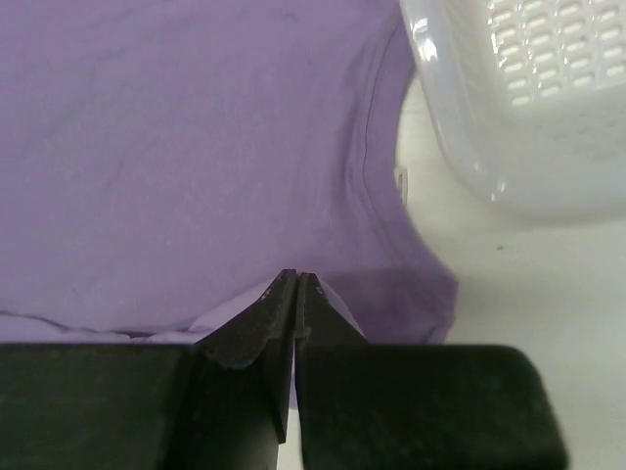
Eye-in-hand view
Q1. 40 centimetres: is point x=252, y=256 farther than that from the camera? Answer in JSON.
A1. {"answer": false}

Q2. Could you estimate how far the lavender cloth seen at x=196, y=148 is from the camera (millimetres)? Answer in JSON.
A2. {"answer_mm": 283}

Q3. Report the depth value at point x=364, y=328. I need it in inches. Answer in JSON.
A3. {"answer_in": 10.7}

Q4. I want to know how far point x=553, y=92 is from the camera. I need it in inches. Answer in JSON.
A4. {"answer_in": 8.4}

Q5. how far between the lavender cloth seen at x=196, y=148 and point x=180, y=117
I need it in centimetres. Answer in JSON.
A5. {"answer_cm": 2.5}

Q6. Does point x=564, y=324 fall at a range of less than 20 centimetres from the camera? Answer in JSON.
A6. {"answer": false}

